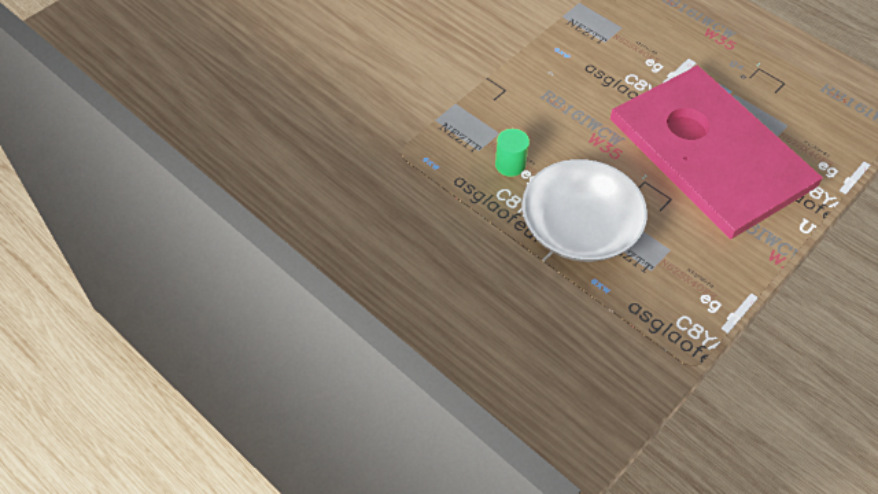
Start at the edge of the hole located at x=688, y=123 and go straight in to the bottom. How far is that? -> 1.6 cm
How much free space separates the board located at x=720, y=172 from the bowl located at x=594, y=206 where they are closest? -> 6.5 cm
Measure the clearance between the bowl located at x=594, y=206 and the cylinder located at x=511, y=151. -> 3.1 cm
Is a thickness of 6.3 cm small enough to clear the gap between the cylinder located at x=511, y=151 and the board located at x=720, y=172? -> Yes
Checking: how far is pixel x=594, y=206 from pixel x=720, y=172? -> 15.2 cm
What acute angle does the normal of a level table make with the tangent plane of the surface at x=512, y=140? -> 90 deg
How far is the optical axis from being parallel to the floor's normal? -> 34 deg
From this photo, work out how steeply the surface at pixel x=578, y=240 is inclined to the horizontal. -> 0 deg
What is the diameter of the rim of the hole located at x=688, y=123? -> 5.0 cm
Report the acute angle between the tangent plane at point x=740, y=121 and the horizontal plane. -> 0 deg
